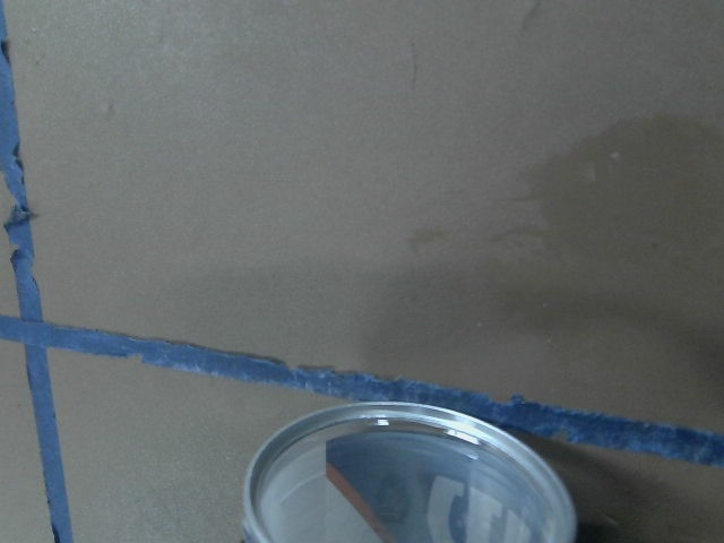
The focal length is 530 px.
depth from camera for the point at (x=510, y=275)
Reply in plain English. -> Approximately 143 millimetres.
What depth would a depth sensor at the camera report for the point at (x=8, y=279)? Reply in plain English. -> Its depth is about 191 millimetres.
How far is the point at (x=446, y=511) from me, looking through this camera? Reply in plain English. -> The depth is 152 millimetres.
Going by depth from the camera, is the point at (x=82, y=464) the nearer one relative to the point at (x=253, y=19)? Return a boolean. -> False
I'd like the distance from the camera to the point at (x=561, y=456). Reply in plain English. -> That's 152 millimetres.
